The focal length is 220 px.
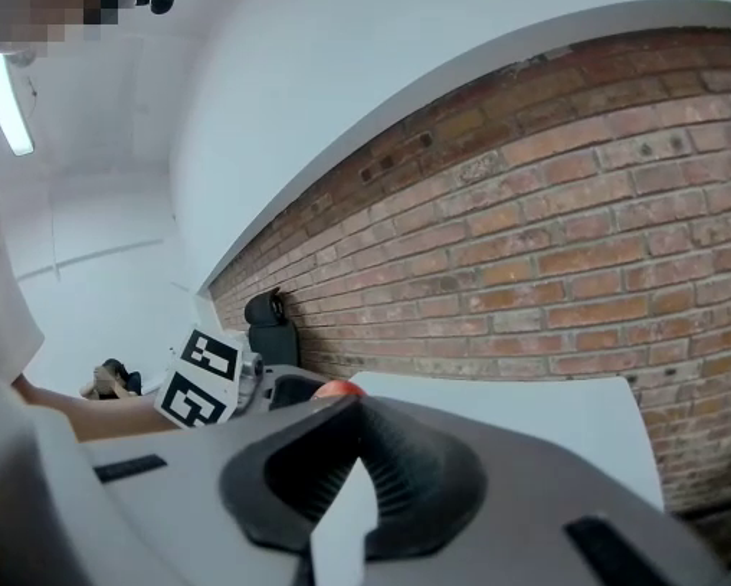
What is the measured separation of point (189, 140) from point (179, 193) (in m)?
0.70

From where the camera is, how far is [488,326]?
474 mm

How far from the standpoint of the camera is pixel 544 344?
397mm

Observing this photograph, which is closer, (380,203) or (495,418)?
(495,418)

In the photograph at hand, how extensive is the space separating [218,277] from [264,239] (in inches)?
43.94

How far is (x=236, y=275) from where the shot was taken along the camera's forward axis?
4.614 ft

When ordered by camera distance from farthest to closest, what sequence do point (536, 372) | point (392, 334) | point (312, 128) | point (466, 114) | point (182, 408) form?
point (392, 334)
point (312, 128)
point (536, 372)
point (466, 114)
point (182, 408)

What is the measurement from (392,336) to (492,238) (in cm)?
40.4

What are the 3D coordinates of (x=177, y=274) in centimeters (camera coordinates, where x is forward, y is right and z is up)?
(198.0, -207.6, 20.5)

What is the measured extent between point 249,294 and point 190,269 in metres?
1.16

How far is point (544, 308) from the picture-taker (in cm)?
38.5

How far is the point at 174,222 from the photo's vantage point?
198.1 cm

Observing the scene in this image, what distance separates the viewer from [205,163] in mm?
1000

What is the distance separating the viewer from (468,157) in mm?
399

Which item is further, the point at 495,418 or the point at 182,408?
the point at 495,418

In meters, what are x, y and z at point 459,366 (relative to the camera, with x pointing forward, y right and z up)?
(0.548, 0.256, -0.201)

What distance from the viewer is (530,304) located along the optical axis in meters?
0.40
